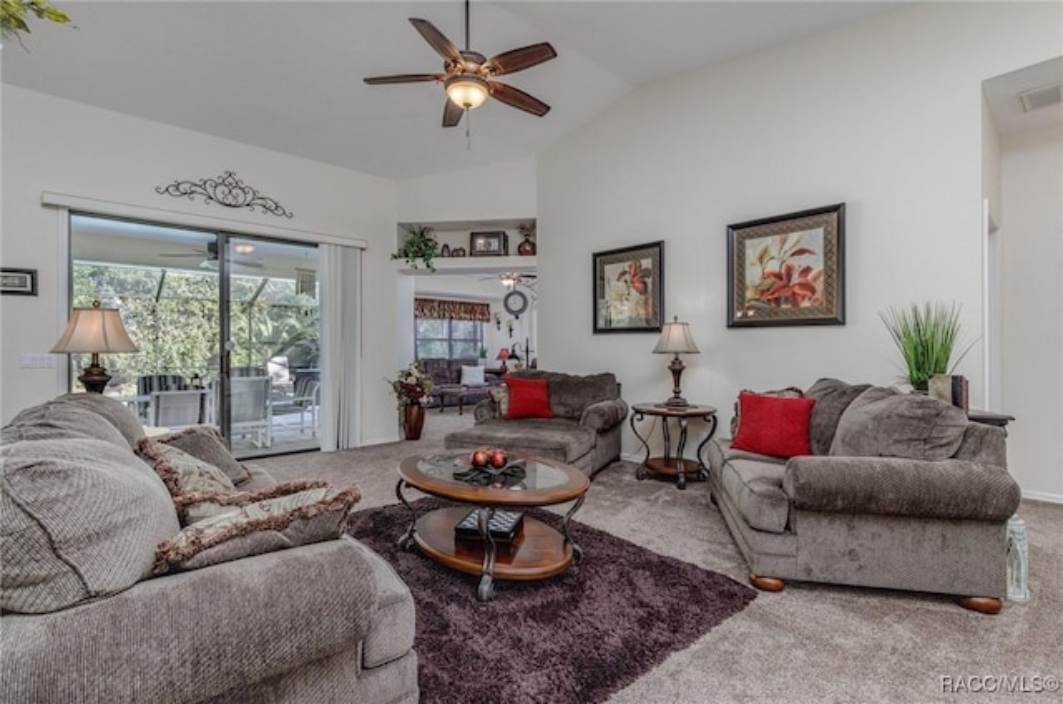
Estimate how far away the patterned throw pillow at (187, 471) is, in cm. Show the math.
Endpoints: (138, 444), (236, 491)
Real span ≈ 37.6 cm
Span in pixels = √((236 − 138)² + (491 − 444)²) = 109 px
Focal length ≈ 500 px
Distance from the camera = focal length × real span / span in pixels = 500 × 37.6 / 109 = 172.5 cm
